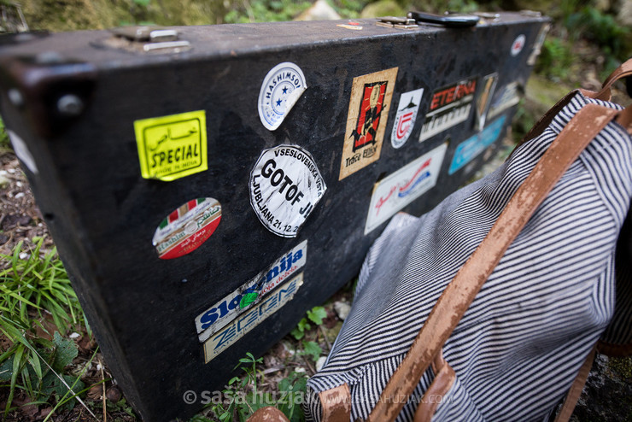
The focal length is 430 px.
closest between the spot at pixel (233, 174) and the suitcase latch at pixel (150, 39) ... suitcase latch at pixel (150, 39)
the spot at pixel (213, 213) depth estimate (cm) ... 38.1
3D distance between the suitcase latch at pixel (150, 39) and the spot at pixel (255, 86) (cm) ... 8.6
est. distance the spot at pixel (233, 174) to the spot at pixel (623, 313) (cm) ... 37.7
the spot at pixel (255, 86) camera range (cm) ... 35.9
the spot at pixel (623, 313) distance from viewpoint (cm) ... 39.6
